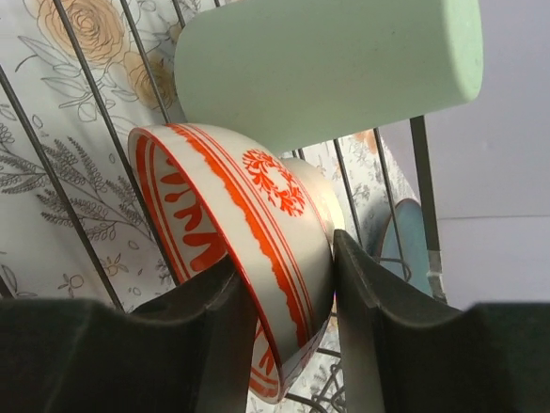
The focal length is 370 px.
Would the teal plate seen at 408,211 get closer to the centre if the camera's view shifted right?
yes
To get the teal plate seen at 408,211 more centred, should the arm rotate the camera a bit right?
yes
